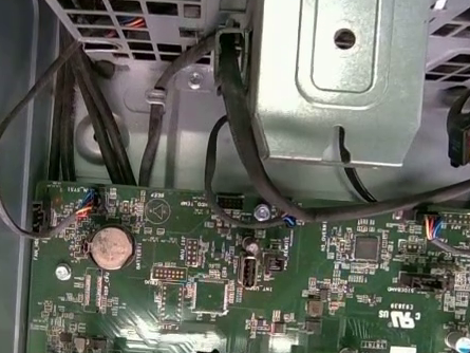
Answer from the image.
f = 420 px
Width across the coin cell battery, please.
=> 22 mm
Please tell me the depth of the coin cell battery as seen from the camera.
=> 197 mm
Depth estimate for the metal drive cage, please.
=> 119 mm
